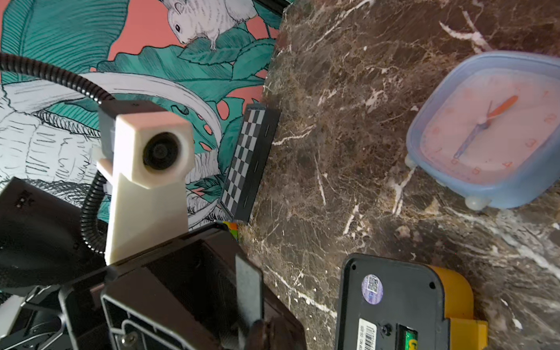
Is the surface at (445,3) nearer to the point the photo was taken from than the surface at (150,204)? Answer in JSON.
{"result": false}
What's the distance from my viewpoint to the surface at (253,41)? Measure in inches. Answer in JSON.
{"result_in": 27.9}
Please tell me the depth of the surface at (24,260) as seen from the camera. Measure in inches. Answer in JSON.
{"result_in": 6.1}
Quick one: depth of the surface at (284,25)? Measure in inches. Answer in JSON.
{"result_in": 25.7}
